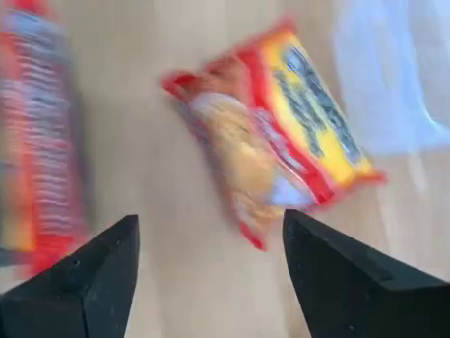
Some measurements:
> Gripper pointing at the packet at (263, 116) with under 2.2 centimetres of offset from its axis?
No.
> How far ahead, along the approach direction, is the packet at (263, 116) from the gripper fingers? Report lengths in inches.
I'd say 5.1 inches.
